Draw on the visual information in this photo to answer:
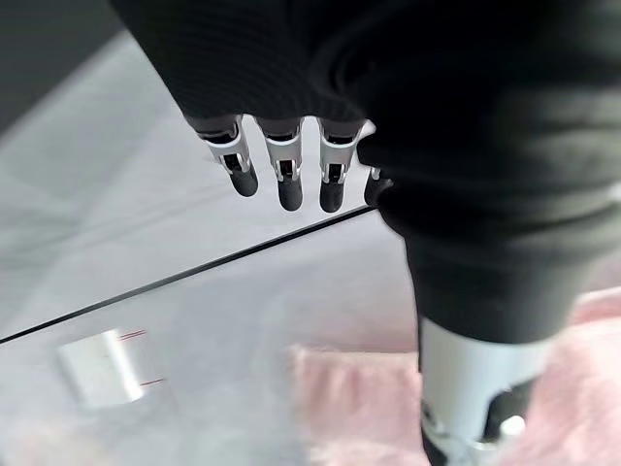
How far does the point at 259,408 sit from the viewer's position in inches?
11.95

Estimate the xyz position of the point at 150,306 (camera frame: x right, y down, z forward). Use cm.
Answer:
(-17.3, 5.8, 31.6)

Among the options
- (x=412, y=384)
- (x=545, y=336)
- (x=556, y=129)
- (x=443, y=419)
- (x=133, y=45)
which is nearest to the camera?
(x=556, y=129)

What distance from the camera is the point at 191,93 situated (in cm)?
8.5

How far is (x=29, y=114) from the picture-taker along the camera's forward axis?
0.313 m

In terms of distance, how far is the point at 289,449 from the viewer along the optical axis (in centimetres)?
30.1

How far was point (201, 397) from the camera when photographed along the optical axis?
12.59 inches

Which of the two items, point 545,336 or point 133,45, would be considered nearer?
point 545,336

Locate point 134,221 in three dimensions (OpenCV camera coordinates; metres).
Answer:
(-0.181, -0.028, 0.302)

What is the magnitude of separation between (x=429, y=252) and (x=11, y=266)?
484 millimetres

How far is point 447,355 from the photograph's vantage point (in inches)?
3.29

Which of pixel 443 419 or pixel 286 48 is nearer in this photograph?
pixel 286 48

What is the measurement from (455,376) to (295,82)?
88 mm

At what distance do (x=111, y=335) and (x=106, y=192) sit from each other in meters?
0.156

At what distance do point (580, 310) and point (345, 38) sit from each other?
19.9cm

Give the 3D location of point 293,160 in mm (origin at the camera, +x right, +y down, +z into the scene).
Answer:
(-11, -43, 145)

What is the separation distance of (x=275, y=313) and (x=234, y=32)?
242 millimetres

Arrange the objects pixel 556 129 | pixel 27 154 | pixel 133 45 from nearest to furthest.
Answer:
pixel 556 129
pixel 133 45
pixel 27 154

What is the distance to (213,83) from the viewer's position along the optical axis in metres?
0.079

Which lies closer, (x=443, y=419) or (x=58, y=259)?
(x=443, y=419)

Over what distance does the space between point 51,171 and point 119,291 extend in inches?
5.66

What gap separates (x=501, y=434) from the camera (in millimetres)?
86

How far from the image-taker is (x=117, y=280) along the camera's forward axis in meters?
0.321
